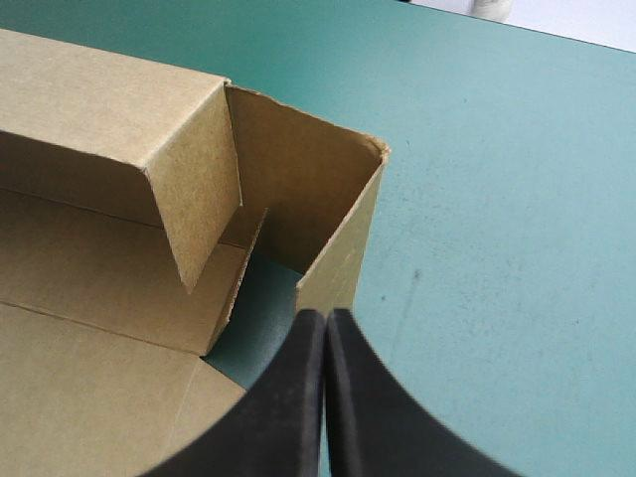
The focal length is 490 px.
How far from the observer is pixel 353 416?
0.075 meters

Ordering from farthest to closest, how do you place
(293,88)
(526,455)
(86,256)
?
(293,88) → (86,256) → (526,455)

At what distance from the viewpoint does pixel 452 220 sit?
1.480ft

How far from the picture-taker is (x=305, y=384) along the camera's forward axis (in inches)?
3.32

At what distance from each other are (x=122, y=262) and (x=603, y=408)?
1.290ft

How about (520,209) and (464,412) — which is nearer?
(464,412)

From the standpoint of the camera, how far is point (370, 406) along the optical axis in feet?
0.255

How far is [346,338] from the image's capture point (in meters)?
0.101

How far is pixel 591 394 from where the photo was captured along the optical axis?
0.378 m

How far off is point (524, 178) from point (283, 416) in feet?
1.498

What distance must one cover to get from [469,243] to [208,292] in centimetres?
23.1

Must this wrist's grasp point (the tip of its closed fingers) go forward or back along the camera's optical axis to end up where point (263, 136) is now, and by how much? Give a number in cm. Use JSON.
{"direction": "forward", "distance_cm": 17.6}

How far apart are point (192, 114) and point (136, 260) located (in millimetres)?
199

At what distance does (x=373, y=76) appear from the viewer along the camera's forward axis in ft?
1.778

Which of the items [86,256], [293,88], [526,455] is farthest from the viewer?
[293,88]

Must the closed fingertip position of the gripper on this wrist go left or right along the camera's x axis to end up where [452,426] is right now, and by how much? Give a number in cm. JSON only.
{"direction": "right", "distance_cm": 9.7}

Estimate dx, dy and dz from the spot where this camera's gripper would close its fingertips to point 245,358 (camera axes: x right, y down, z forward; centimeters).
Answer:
(-5.6, 7.8, 25.7)

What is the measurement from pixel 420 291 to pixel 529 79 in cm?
29.2

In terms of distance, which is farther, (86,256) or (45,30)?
(45,30)

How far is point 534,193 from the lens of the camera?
18.45 inches

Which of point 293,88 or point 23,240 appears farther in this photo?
point 293,88

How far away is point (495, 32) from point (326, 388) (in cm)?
58.2

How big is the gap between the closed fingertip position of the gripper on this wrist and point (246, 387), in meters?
0.270

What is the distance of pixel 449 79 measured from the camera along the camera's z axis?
54.2 centimetres

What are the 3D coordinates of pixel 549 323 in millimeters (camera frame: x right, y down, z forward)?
(189, 88, 404)

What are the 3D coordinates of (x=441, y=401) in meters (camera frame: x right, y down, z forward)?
(0.093, 0.139, 0.370)

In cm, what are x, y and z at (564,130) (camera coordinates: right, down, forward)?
(25.5, -8.8, 51.0)
